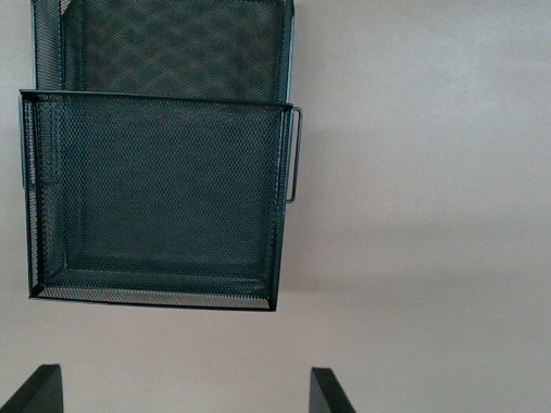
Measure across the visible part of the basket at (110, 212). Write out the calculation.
True size ≈ 24.9 cm
Edges: (22, 131), (290, 145)
Size in pixels = sqrt((290 - 22)^2 + (145 - 131)^2) = 268 px
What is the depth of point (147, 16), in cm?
49.6
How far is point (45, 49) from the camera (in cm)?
41.3
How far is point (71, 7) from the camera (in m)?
0.481
